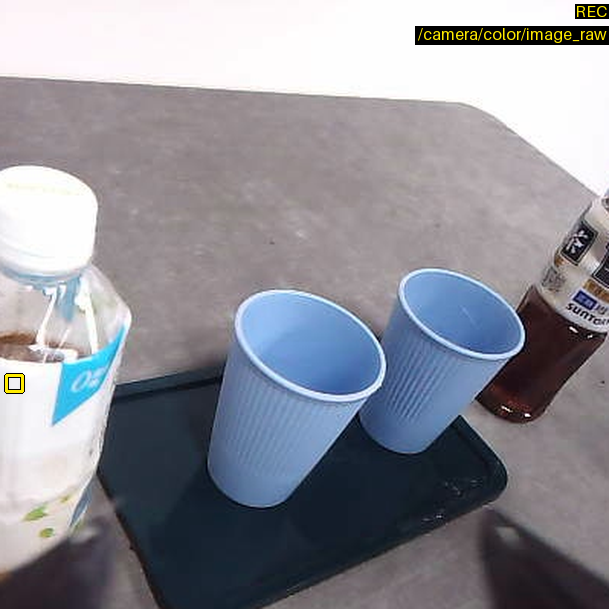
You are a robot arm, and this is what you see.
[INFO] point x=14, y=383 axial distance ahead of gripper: 9 centimeters
